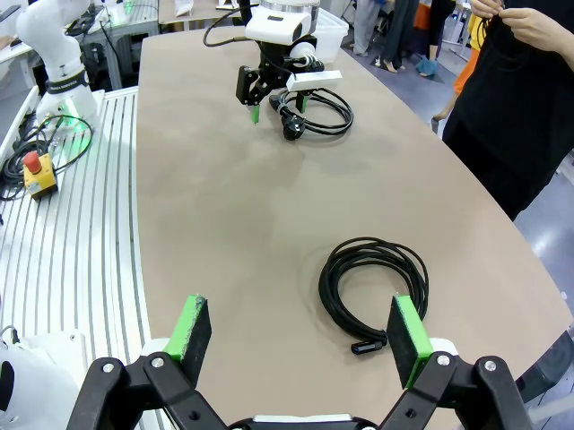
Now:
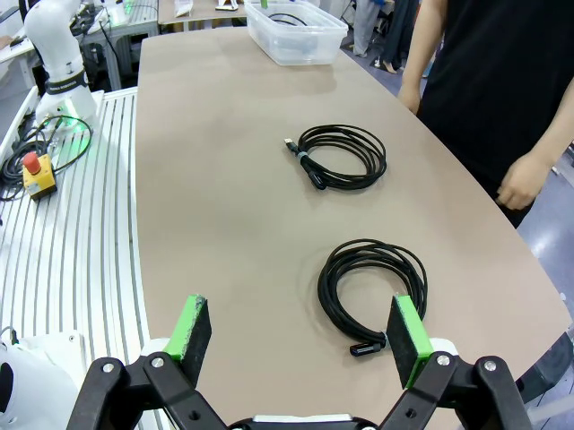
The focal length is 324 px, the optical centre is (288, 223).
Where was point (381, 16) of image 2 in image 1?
[382, 15]
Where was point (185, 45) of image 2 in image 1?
[185, 44]
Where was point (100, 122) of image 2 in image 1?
[100, 121]
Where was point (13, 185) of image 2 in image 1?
[14, 185]
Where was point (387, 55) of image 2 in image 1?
[387, 54]
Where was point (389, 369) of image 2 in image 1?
[390, 368]
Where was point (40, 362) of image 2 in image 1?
[41, 361]
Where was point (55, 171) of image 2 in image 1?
[56, 170]
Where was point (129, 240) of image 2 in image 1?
[130, 239]
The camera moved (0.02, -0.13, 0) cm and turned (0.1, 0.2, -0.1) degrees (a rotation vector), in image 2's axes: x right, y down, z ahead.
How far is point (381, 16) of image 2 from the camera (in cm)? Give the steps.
In image 1: (382, 15)
Lens distortion: too large to triangulate
Estimated depth ≈ 316.8 cm
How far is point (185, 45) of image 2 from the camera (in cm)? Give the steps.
In image 1: (185, 44)
Lens distortion: too large to triangulate
Estimated depth ≈ 83.9 cm
